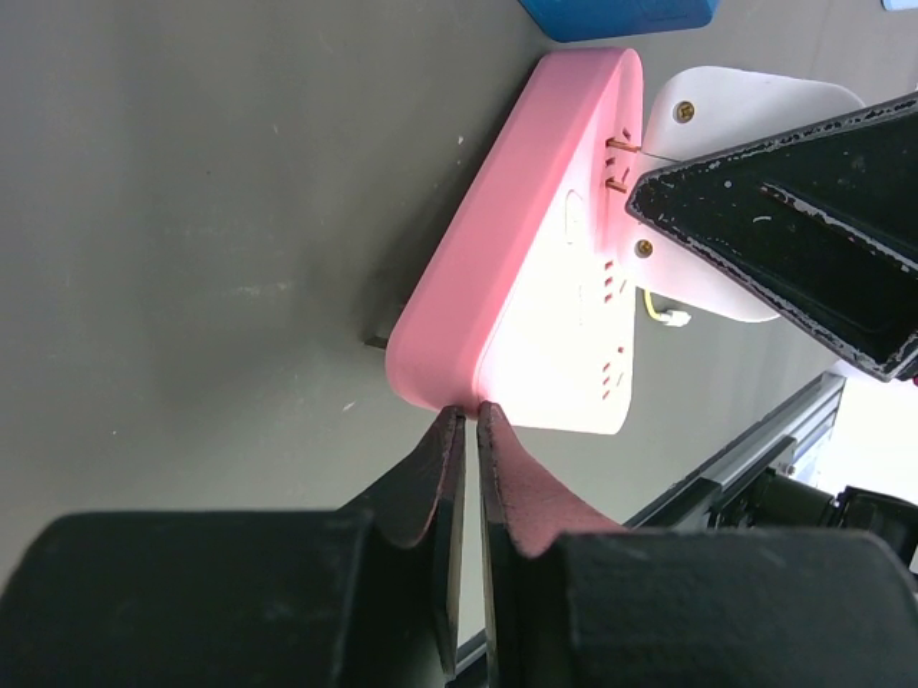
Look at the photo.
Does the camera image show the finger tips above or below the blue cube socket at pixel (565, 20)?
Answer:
below
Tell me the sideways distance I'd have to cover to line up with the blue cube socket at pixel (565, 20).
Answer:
right: 3.0 centimeters
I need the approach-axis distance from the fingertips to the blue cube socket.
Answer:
11.5 centimeters
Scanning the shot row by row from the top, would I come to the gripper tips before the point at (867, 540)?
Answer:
yes
